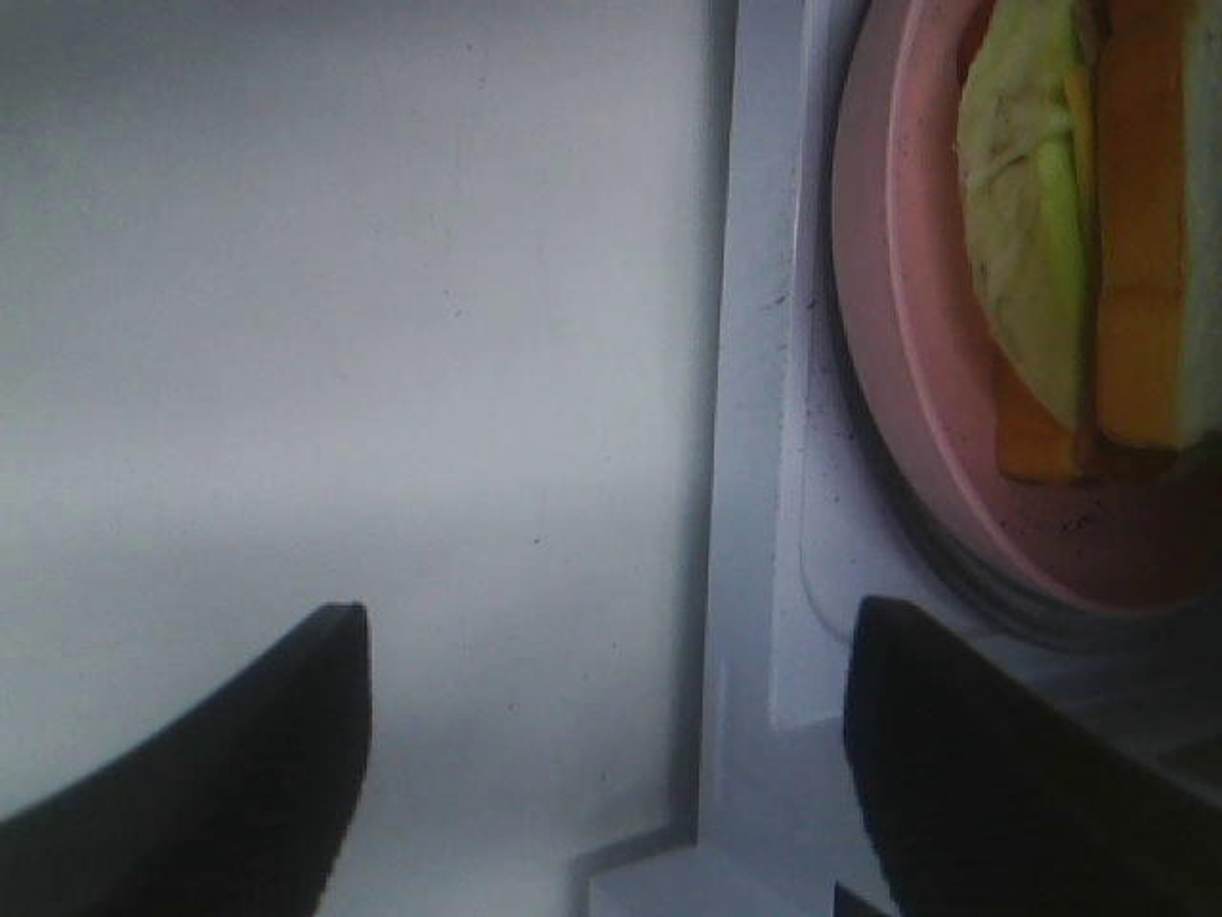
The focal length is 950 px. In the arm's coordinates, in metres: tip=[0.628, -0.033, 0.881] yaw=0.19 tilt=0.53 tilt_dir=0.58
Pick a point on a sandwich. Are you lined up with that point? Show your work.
Sandwich: pixel (1070, 209)
Where the gripper would land: (339, 466)
Gap right in the picture ≈ 0.170 m
Gap up in the picture ≈ 0.065 m
Picture right, in the arm's axes = (cos(yaw), sin(yaw)) = (cos(0.19), sin(0.19)) = (0.982, 0.189)
Picture up, in the arm's axes = (-sin(yaw), cos(yaw)) = (-0.189, 0.982)
Move = gap right × picture right + gap up × picture up = 0.170 × (0.982, 0.189) + 0.065 × (-0.189, 0.982) = (0.155, 0.096) m
Target = tip + move = (0.628, -0.033) + (0.155, 0.096) = (0.783, 0.063) m
Distance to move = √(0.155² + 0.096²) = 0.182 m
Lined up (within 0.02 m)? 0.182 ≥ 0.02, so no
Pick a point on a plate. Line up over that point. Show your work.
Plate: pixel (898, 381)
Where the gripper would land: (339, 466)
Gap right in the picture ≈ 0.107 m
Gap up in the picture ≈ 0.024 m
Picture right, in the arm's axes = (cos(yaw), sin(yaw)) = (cos(0.19), sin(0.19)) = (0.982, 0.189)
Picture up, in the arm's axes = (-sin(yaw), cos(yaw)) = (-0.189, 0.982)
Move = gap right × picture right + gap up × picture up = 0.107 × (0.982, 0.189) + 0.024 × (-0.189, 0.982) = (0.101, 0.044) m
Target = tip + move = (0.628, -0.033) + (0.101, 0.044) = (0.729, 0.011) m
Distance to move = √(0.101² + 0.044²) = 0.110 m
Lined up before the move (within 0.02 m)? 0.110 ≥ 0.02, so no
